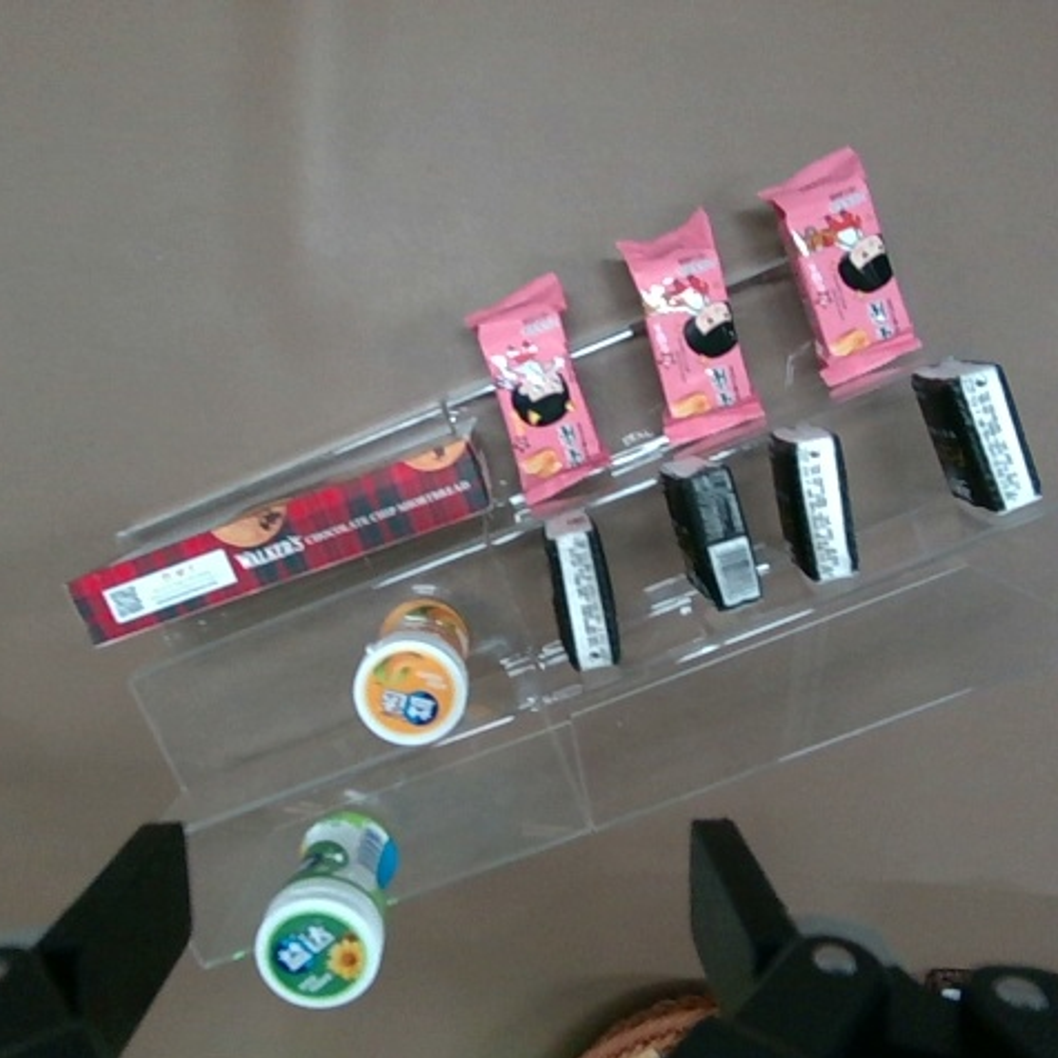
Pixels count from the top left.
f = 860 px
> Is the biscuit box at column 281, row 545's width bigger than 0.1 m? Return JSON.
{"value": false}
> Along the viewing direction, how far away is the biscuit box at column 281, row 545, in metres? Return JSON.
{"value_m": 0.466}
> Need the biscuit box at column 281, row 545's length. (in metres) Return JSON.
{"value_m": 0.240}
